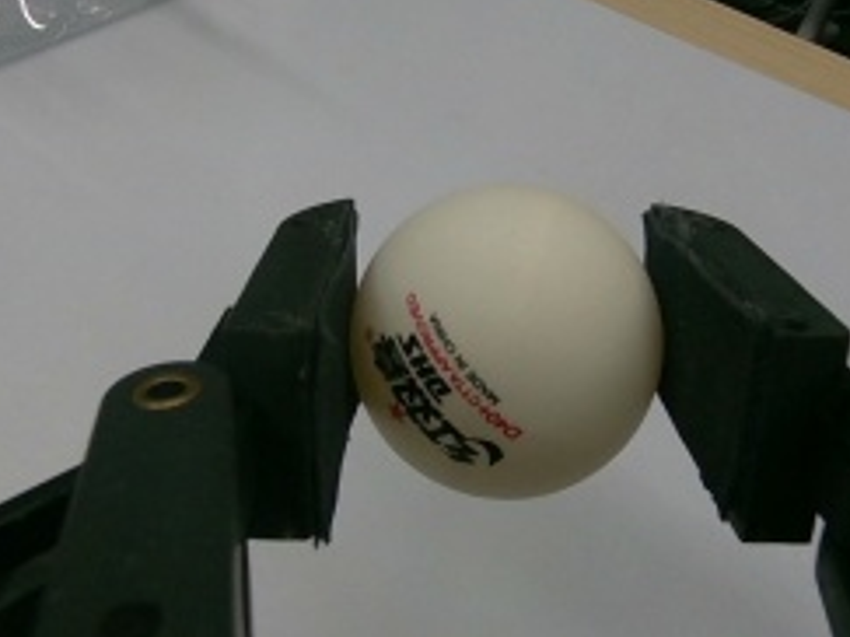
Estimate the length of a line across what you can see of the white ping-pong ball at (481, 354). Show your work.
Physical size ≈ 3.6 cm
Edges: (367, 412), (646, 273)
Size in pixels = √((646 − 367)² + (412 − 273)²) = 312 px
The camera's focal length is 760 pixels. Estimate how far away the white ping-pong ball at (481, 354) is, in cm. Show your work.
Depth = focal length × physical size / size in pixels = 760 × 3.6 / 312 = 8.8 cm
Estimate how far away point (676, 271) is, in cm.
8.7
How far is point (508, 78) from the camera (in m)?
0.35
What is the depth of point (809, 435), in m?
0.07
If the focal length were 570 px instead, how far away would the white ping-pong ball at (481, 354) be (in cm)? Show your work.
Depth = focal length × physical size / size in pixels = 570 × 3.6 / 312 = 6.6 cm
